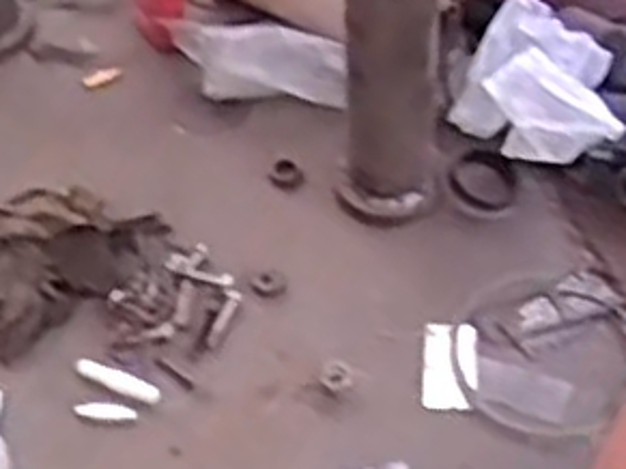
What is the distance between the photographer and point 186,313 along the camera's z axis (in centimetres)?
116.8

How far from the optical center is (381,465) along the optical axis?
1.076 meters

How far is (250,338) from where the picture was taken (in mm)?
1153

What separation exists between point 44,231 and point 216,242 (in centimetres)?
15.3

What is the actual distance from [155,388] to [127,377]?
2.6 cm

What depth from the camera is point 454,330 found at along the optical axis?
1.149 meters

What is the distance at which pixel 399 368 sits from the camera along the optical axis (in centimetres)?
113.1

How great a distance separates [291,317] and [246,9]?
41.7 cm

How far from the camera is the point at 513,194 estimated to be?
4.091 feet

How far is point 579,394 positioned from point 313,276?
0.249m

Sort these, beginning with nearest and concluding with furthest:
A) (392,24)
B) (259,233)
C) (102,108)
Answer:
(392,24)
(259,233)
(102,108)

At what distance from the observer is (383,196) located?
1.229 m

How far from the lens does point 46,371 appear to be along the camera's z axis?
3.722 feet

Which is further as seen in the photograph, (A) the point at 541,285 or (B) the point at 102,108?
(B) the point at 102,108

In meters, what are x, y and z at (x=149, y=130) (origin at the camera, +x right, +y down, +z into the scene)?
(-0.163, -0.104, 1.349)

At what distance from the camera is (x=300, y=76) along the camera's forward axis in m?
1.312

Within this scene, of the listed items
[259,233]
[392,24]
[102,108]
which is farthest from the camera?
[102,108]

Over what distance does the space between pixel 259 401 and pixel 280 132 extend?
0.314 m

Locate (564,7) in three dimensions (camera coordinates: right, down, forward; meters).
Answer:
(0.248, -0.224, 1.319)

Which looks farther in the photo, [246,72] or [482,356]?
[246,72]

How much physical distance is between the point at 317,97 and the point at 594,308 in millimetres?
341

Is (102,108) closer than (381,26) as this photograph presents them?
No

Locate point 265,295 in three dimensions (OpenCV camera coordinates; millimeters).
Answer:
(-41, 53, 1183)
